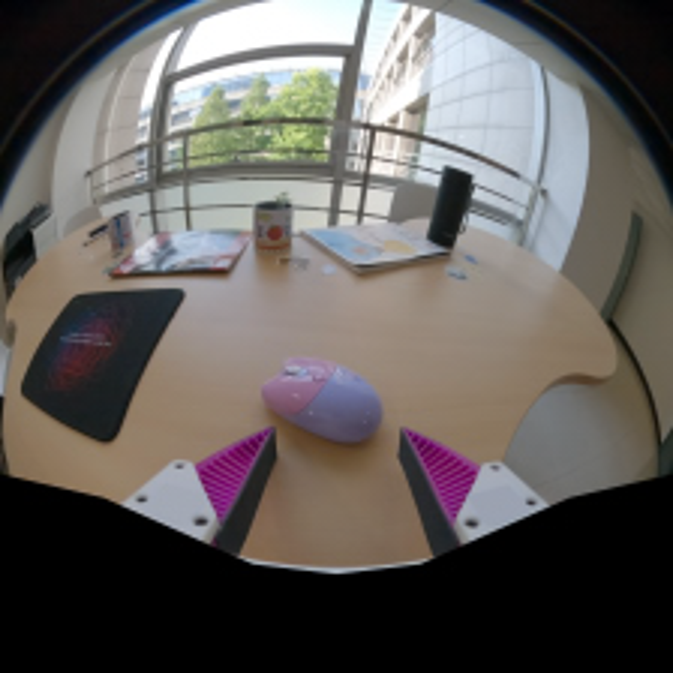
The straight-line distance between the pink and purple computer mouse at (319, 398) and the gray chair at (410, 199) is 129.8 cm.
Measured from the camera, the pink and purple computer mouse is 19.5 cm away.
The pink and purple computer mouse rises 3.5 cm from the work surface.
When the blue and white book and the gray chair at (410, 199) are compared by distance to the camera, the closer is the blue and white book.
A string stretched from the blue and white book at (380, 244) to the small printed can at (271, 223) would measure 22.2 cm.
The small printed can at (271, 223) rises 8.2 cm from the work surface.
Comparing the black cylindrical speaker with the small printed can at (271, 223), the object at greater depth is the black cylindrical speaker.
